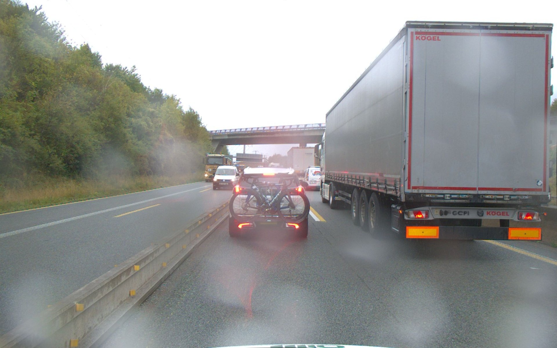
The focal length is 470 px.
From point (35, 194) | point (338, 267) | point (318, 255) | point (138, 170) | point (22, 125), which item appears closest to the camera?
point (338, 267)

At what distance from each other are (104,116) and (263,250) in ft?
102

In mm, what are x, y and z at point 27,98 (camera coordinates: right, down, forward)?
(-16432, -4431, 30105)

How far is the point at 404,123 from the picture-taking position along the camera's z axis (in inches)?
315

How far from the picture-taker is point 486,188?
7.87 m

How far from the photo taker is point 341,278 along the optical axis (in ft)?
22.6

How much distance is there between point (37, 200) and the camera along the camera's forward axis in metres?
18.8

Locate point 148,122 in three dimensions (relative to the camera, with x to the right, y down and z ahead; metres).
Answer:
(-14.66, -5.01, 51.07)

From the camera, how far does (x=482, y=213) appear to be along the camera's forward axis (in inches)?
316

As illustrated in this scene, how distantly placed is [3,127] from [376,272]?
68.2 ft

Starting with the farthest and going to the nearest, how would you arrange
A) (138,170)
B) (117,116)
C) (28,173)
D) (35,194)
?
(138,170), (117,116), (28,173), (35,194)

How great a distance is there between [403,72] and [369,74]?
57cm

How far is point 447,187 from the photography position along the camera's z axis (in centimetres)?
787

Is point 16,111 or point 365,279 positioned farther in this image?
point 16,111

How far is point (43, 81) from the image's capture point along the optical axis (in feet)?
105

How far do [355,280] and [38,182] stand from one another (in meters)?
22.9

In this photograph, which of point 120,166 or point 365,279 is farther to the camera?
point 120,166

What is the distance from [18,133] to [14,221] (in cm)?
1021

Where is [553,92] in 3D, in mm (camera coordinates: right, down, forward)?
(4592, -1275, 7937)

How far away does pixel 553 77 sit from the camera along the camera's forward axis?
797cm

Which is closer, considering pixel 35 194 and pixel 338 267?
pixel 338 267

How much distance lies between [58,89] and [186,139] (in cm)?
3593

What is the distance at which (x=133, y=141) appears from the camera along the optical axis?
4220cm
